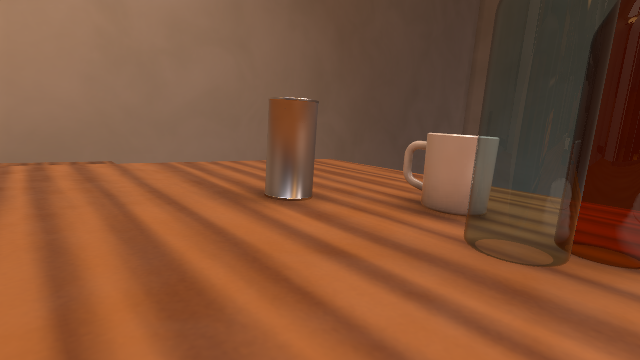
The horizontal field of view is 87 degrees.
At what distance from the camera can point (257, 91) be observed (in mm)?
2070

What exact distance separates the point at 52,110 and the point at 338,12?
183.9cm

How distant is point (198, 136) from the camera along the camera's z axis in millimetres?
1866

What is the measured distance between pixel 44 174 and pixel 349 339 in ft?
1.637

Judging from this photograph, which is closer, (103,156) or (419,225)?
(419,225)

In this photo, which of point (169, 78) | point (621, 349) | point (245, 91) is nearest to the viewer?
point (621, 349)

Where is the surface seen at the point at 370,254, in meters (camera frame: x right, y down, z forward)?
(0.037, 0.055, 0.248)

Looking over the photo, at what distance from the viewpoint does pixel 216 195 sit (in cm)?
40.3

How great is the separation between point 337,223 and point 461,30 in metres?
3.997

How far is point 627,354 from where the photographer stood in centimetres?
15.0

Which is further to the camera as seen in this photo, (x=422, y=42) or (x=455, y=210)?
(x=422, y=42)

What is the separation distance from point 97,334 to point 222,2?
2.032m

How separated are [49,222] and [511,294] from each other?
33.8cm

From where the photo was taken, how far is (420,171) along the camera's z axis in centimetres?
353.5

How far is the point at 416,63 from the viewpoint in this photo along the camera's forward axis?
124.64 inches

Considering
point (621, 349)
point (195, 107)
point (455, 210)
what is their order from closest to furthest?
point (621, 349), point (455, 210), point (195, 107)

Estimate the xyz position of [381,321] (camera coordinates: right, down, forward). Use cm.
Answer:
(3.0, 6.8, 16.2)

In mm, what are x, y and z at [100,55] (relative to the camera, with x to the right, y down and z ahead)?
(-979, -555, 1504)

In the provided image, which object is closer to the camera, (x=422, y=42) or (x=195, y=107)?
(x=195, y=107)

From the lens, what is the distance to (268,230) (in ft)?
0.940

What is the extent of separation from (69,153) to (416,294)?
1.746 m

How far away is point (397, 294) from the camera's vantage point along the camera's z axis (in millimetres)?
190

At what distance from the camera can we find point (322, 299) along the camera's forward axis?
0.588ft
